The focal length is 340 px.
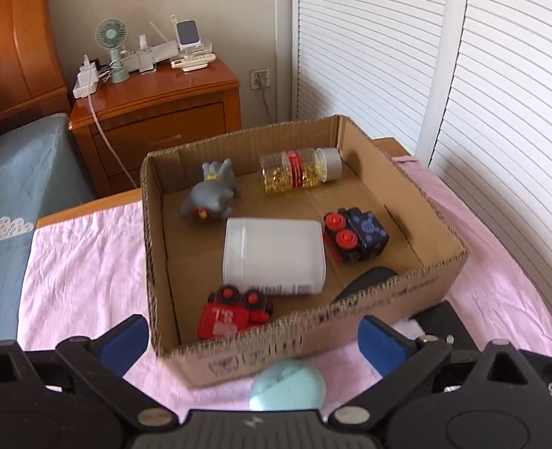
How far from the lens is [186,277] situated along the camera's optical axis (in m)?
0.30

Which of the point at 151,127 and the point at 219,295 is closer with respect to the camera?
the point at 219,295

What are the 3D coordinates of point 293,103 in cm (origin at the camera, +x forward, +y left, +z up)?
(137.2, -8.1, 52.1)

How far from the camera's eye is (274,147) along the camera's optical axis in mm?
405

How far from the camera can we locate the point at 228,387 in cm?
24.7

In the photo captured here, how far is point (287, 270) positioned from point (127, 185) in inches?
32.18

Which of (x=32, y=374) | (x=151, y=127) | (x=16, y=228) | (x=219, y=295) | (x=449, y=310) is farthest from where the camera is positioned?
(x=151, y=127)

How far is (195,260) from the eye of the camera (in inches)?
12.48

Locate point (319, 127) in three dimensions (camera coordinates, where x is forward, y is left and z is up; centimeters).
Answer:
(40.9, -5.6, 12.2)

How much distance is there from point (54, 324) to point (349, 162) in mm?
398

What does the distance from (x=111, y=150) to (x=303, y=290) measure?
0.73 meters

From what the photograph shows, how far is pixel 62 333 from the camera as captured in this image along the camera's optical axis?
0.27 metres

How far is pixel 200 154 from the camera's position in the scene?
0.38 meters

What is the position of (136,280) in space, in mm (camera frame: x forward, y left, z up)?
(319, 143, -57)

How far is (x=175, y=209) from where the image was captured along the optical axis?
1.226 ft

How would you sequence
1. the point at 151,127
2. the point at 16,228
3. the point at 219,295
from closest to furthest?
the point at 219,295 < the point at 16,228 < the point at 151,127

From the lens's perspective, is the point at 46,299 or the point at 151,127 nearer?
the point at 46,299

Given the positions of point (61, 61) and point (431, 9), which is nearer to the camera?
point (431, 9)

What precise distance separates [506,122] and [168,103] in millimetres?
780

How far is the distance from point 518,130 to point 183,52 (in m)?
0.93

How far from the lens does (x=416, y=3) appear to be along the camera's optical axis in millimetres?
564

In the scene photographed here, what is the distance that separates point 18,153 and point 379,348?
93.0cm

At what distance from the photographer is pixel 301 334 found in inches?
8.80
